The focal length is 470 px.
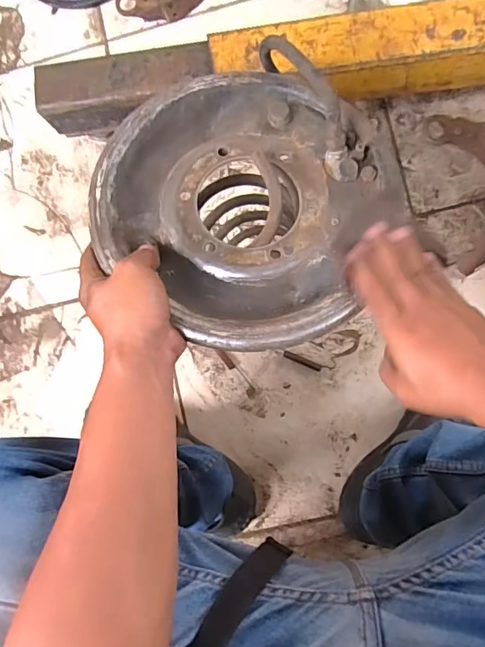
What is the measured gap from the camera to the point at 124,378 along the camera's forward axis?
1.078 feet

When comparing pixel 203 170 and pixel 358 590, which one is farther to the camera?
pixel 203 170

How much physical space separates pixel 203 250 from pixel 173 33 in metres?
0.556

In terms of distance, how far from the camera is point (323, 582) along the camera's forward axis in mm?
361

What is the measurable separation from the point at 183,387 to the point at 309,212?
1.259 feet

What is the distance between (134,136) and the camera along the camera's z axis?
1.459ft

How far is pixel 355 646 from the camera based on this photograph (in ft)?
1.040

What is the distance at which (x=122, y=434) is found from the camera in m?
0.311

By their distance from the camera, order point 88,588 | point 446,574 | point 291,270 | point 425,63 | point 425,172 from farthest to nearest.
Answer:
point 425,172
point 425,63
point 291,270
point 446,574
point 88,588

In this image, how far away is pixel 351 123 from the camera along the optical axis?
444mm

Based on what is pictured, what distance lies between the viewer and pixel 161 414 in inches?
13.01

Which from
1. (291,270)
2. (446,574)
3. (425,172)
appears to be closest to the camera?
(446,574)

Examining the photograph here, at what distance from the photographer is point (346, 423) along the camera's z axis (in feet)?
2.227

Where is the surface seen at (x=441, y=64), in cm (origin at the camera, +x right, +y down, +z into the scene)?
(23.6, -30.5, 56.6)

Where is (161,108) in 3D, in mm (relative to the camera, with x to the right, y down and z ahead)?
(-73, -197, 454)

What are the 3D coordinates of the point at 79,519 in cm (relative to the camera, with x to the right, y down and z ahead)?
(-9.9, 11.9, 28.6)

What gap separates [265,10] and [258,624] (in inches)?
33.14

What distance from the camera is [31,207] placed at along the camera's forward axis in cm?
79.4

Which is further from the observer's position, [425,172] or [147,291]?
[425,172]

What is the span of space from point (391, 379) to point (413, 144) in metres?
0.477

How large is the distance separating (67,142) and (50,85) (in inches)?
7.28

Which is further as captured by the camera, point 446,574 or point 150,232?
point 150,232

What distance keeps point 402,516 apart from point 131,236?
41.9 cm
